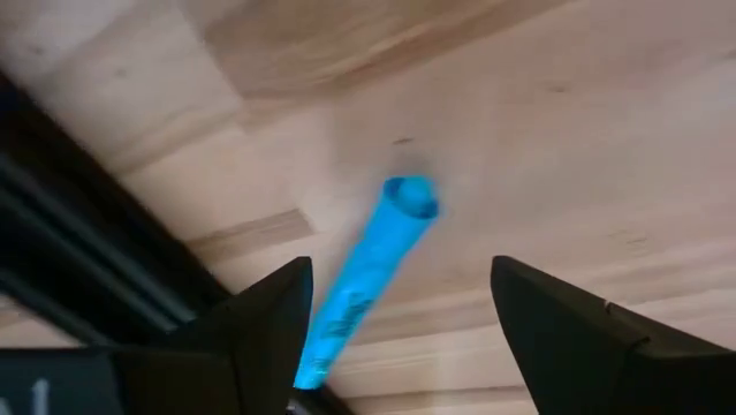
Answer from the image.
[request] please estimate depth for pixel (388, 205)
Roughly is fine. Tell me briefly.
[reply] About 10 cm.
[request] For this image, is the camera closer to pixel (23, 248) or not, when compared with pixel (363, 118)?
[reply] No
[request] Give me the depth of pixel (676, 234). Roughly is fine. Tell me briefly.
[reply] Depth: 11 cm.
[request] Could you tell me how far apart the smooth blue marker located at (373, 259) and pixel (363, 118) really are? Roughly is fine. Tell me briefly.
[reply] Best guess: 4 cm.
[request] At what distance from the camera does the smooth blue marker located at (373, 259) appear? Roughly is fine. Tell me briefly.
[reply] I'd say 11 cm.
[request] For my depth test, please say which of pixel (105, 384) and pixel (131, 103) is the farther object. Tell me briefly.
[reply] That's pixel (131, 103).
